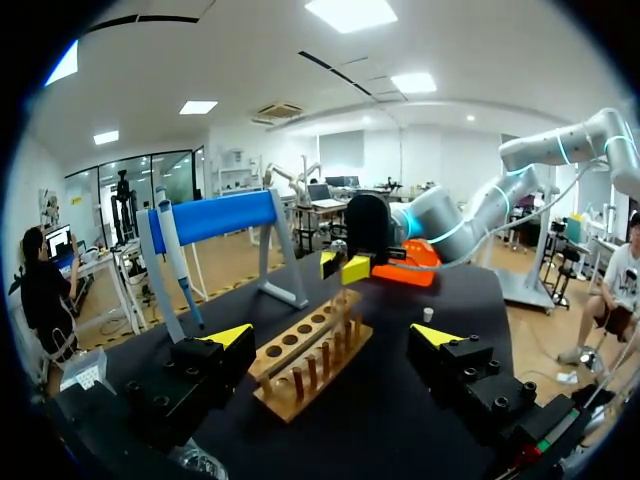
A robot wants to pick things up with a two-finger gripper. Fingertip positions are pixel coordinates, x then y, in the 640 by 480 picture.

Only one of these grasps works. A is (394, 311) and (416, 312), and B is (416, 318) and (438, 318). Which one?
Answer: B

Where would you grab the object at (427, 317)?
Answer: [[416, 317], [437, 318]]

